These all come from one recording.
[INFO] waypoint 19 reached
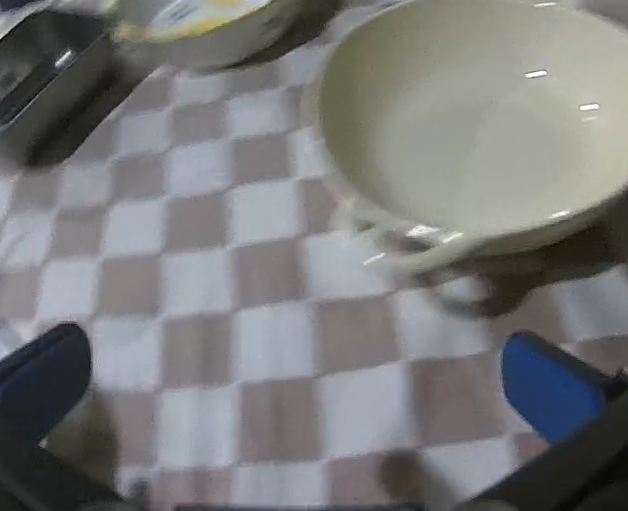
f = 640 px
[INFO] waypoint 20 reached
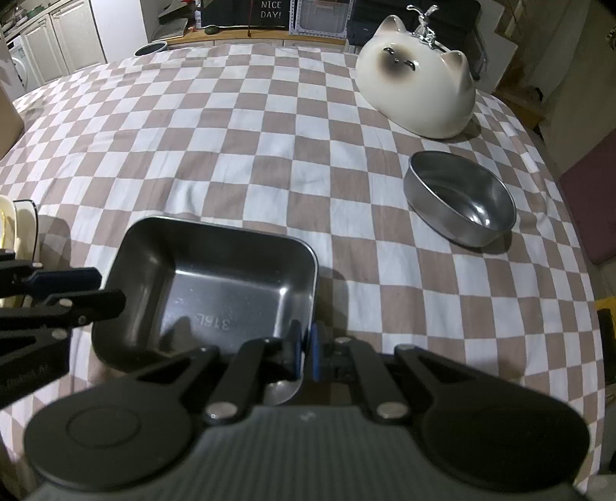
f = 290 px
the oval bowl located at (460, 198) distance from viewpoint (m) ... 0.281
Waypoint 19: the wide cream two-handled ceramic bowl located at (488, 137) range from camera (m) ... 0.365
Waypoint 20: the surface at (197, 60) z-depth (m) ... 0.378
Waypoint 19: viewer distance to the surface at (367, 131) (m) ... 0.361
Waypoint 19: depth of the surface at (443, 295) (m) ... 0.323
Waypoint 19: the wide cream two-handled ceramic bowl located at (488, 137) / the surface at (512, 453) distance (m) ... 0.185
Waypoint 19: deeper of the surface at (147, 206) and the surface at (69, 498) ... surface at (147, 206)
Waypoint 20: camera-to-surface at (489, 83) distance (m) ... 1.617
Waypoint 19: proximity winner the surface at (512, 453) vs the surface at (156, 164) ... surface at (512, 453)
